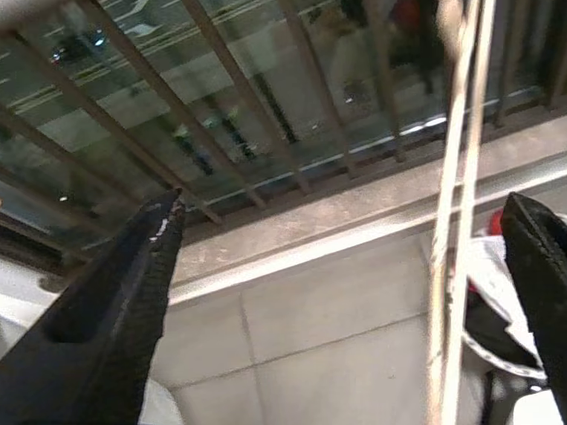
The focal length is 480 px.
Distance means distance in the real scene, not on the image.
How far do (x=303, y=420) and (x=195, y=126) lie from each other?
0.815m

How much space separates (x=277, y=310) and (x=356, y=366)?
27.5 centimetres

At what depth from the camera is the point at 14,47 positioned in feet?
2.450

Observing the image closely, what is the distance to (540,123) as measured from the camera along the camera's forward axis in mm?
1168

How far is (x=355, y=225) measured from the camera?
4.090 ft

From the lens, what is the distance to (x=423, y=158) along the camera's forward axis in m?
1.212

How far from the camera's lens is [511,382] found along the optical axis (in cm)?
118.9

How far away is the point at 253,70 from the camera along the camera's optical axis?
36.45 inches

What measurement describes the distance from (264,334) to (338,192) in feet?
1.526

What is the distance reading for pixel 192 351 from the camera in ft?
4.714

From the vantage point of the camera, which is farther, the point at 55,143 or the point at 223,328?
the point at 223,328

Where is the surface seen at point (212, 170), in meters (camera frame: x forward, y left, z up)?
(1.197, 0.174, 0.103)

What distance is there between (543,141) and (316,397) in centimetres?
87.8

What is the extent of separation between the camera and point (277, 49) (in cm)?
88.9

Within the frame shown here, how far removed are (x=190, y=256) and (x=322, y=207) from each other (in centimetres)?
38.4

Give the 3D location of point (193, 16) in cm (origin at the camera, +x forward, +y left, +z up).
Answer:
(77.9, 14.2, 31.1)

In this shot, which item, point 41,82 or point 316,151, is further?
point 316,151

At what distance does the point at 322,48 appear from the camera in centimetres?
91.3

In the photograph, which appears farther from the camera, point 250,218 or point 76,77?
point 250,218

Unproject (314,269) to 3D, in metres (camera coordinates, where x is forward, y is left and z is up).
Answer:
(1.394, -0.091, -0.164)

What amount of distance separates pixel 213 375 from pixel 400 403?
53.4 cm
